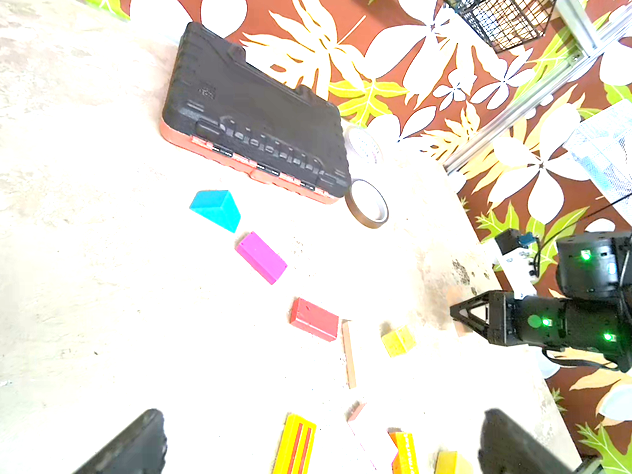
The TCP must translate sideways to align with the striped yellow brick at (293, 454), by 2.5 centimeters to the left.
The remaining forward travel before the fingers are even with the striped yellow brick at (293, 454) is 12.5 centimeters.
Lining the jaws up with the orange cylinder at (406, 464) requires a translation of 9.9 centimeters to the right and 28.4 centimeters down.
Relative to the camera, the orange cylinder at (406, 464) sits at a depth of 36.6 centimeters.
